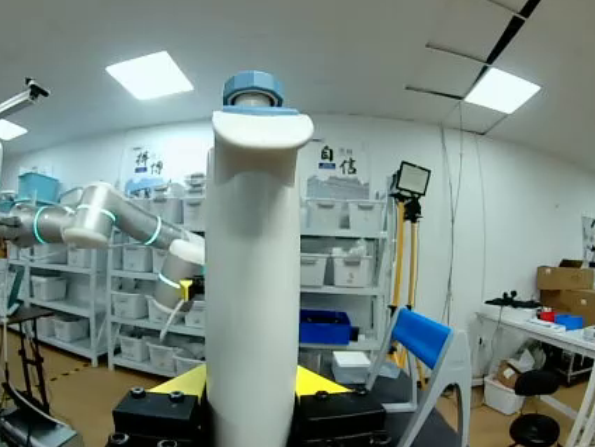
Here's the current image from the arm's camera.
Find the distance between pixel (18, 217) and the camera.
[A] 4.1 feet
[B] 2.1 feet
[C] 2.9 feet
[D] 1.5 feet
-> [B] 2.1 feet
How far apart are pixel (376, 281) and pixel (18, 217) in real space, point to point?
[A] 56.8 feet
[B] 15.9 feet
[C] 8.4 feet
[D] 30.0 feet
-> [C] 8.4 feet
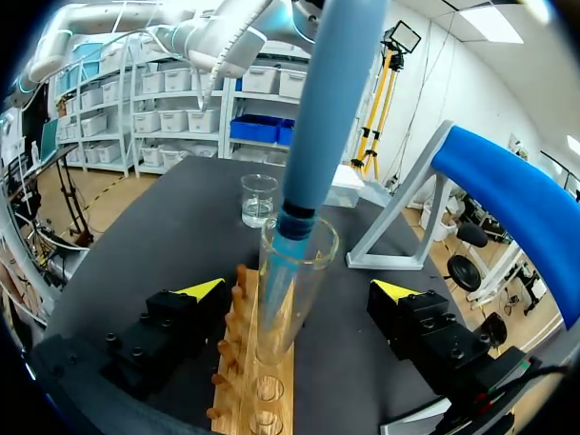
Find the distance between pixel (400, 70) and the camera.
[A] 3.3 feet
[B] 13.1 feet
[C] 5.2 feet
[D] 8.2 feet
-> [C] 5.2 feet
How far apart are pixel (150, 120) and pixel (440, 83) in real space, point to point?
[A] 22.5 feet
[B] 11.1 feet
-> [B] 11.1 feet
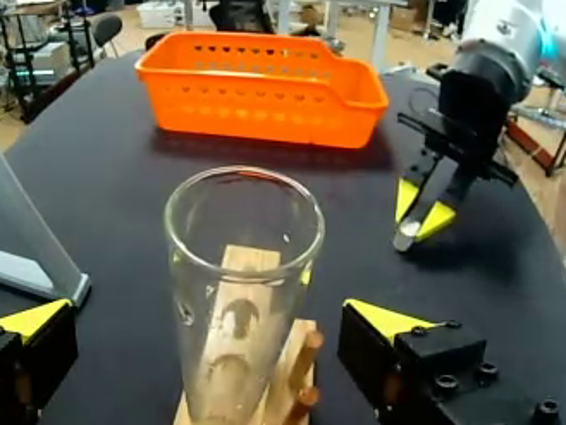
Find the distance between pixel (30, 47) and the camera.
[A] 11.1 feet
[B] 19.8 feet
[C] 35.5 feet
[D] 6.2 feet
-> [D] 6.2 feet
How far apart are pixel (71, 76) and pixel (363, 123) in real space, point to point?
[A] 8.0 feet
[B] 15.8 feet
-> [A] 8.0 feet
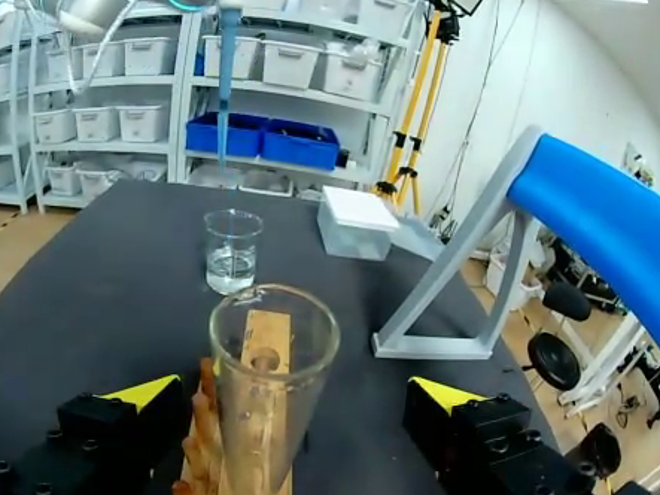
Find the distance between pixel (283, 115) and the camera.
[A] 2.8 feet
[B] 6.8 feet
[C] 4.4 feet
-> [B] 6.8 feet
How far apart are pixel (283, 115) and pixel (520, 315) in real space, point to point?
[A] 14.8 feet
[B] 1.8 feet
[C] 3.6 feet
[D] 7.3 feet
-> [D] 7.3 feet
